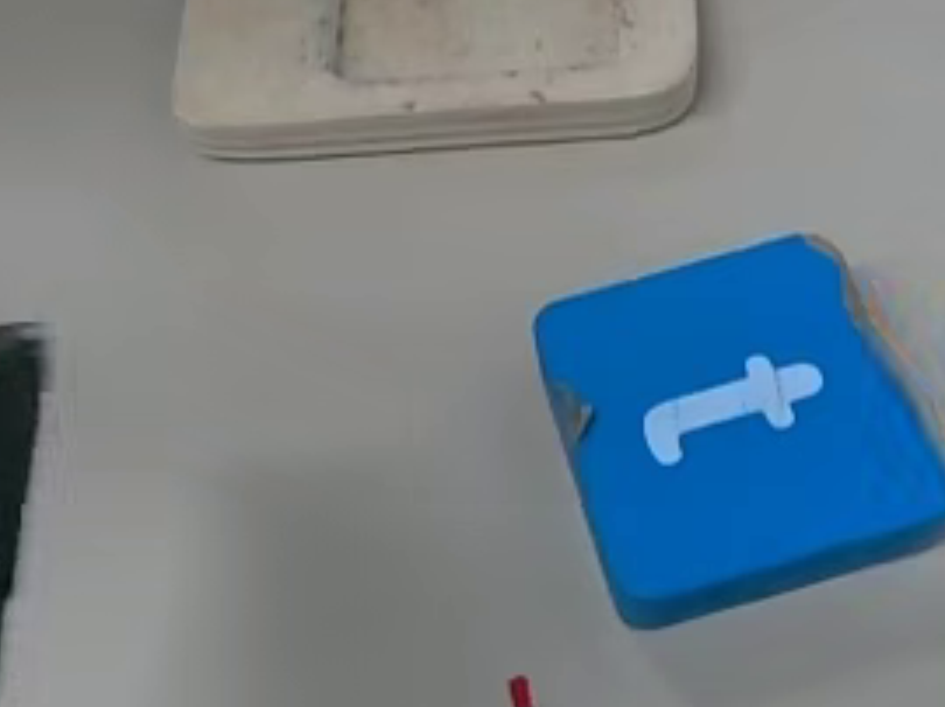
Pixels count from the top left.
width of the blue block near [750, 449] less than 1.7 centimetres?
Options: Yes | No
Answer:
No
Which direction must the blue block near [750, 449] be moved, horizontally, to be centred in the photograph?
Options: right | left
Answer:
left
